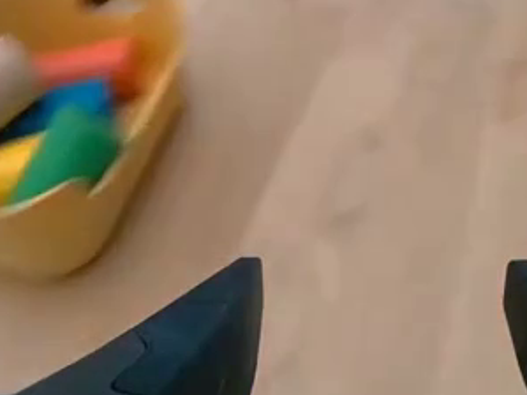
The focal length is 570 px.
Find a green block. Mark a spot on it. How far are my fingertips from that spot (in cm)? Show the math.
Where the fingertips would meet: at (385, 294), depth ≈ 11.0 cm
Green block: at (78, 147), depth ≈ 22.4 cm
Ahead = object depth - fingertip depth = 22.4 - 11.0 = 11.4 cm
Right of the fingertips ≈ -11.0 cm
Down from the fingertips ≈ -3.8 cm
Straight-line distance = √(ahead² + right² + down²) = √(11.4² + (-11.0)² + (-3.8)²) = 16.3 cm
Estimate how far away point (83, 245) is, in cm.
23.5
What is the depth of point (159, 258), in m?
0.25
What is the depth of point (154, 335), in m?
0.07
